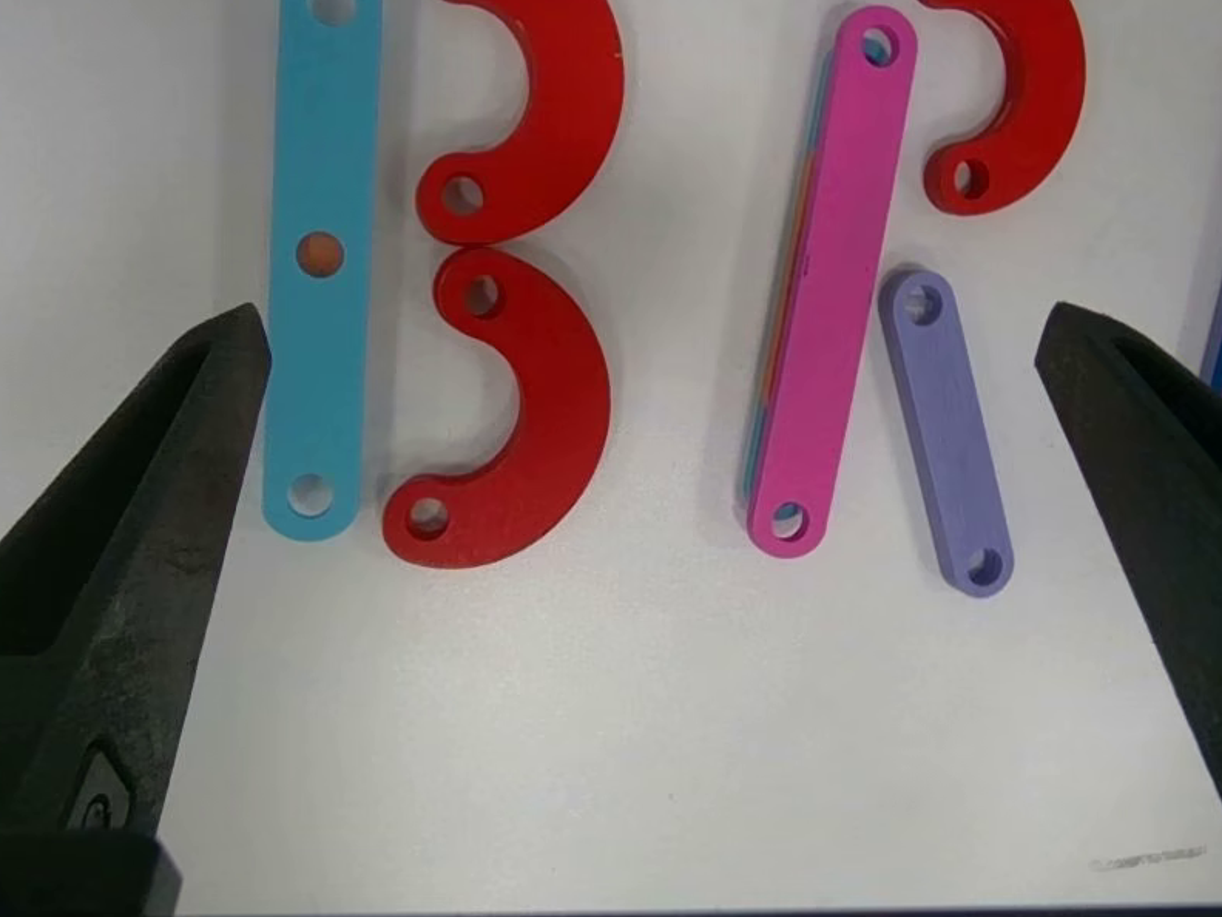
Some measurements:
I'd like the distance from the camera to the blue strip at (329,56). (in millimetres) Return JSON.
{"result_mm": 199}

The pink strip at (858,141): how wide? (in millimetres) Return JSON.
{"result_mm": 20}

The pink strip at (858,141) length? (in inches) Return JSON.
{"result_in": 5}

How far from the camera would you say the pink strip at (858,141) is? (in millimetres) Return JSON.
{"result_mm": 231}

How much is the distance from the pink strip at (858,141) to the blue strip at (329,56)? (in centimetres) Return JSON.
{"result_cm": 12}

